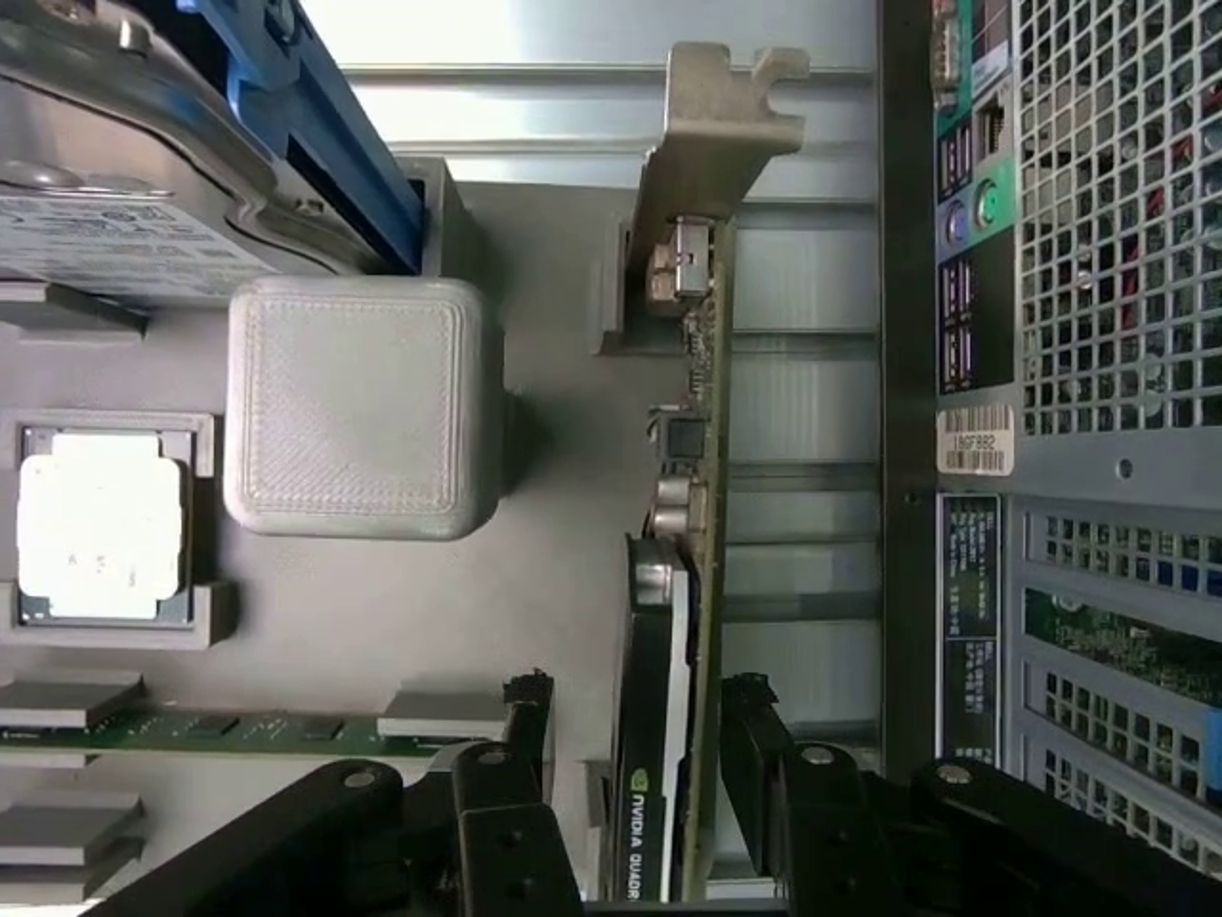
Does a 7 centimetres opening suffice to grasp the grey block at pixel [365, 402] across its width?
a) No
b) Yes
b)
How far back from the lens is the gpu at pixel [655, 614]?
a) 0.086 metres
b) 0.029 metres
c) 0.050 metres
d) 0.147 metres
d)
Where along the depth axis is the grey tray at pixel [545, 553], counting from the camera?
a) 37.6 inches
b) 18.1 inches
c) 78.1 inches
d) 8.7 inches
d)
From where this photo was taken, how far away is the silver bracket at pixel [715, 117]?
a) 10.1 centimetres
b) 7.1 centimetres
a)
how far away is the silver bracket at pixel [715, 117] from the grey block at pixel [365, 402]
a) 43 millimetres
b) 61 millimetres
b)
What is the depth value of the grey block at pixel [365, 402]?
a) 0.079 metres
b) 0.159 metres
a)
